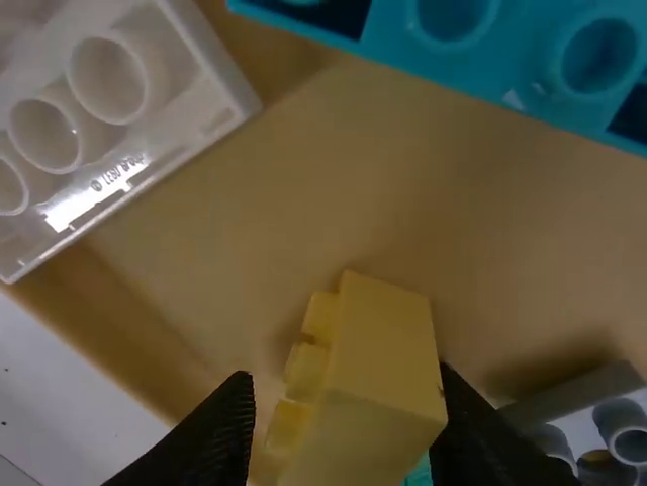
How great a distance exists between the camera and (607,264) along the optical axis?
80 mm

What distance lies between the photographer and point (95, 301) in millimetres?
96

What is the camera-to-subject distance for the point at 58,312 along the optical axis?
0.091 m

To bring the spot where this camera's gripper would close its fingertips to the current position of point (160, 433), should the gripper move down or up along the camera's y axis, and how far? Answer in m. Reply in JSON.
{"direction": "down", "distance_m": 0.025}

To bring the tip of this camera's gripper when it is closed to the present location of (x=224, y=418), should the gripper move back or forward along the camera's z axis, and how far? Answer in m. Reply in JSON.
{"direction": "back", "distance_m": 0.026}

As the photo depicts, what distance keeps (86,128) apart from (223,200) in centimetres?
2.7

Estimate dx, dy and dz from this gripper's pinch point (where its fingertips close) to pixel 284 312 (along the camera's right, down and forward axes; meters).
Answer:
(-0.012, -0.019, 0.001)

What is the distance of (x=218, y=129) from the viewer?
63mm

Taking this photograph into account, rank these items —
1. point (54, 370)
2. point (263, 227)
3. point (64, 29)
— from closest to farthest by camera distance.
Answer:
point (64, 29) → point (263, 227) → point (54, 370)

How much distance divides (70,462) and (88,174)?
118 mm

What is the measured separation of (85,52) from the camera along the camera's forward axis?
6.2cm

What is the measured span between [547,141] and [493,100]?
27 mm

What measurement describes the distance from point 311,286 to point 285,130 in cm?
3.5

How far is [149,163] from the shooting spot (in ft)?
0.233

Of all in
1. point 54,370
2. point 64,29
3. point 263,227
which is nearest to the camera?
point 64,29

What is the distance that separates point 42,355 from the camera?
0.368 ft

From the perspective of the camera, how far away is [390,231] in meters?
0.082

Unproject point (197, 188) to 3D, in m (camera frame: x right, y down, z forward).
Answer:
(-0.028, -0.012, 0.082)

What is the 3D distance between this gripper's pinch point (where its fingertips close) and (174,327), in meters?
0.044

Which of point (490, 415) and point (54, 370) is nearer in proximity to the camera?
point (490, 415)

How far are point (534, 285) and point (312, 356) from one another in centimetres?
5.0

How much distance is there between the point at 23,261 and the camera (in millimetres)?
82

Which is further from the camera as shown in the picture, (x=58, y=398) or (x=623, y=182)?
(x=58, y=398)

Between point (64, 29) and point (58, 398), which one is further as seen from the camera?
point (58, 398)

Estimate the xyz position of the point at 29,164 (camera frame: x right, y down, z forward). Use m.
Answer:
(-0.057, -0.015, 0.073)

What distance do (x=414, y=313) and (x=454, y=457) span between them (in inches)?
1.05

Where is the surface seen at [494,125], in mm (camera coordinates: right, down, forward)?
(29, -21, 69)
